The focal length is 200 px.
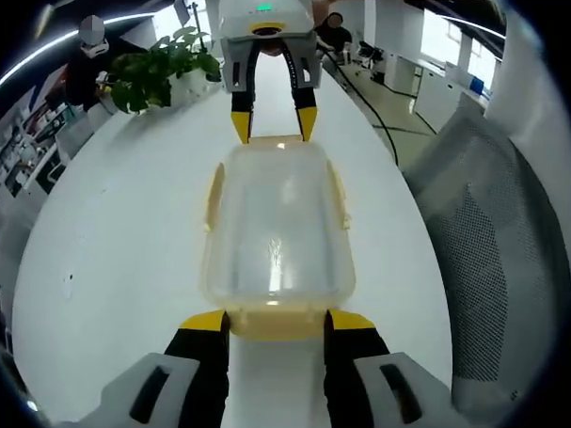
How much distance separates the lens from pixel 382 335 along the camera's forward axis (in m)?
0.156

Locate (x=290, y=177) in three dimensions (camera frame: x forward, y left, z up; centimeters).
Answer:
(23.8, -0.6, 4.4)

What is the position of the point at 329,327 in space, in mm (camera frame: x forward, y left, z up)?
(91, -23, -59)

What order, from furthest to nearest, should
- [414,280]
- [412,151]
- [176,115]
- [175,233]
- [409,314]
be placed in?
[412,151] > [176,115] > [175,233] > [414,280] > [409,314]

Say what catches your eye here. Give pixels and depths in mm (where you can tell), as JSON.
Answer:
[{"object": "yellow side latch", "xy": [213, 198]}, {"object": "potted plant", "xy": [165, 70], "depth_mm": 375}, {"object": "mesh office chair", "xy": [487, 245]}, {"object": "clear plastic container", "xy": [277, 229]}, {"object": "white table", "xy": [111, 245]}]

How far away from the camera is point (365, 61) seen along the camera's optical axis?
290.7 cm

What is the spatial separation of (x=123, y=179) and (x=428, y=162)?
59.8 cm

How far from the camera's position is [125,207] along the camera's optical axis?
0.282m

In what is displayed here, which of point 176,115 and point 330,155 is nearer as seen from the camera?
point 330,155

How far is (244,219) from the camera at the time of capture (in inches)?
8.49

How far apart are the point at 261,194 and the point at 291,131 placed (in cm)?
20.4

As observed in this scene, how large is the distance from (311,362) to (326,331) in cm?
9.3

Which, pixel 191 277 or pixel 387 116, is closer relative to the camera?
pixel 191 277

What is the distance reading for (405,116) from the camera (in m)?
2.074

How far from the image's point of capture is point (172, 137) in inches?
15.95

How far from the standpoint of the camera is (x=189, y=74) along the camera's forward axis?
1.476ft

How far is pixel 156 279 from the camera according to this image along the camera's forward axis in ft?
0.665

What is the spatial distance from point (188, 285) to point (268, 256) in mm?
102
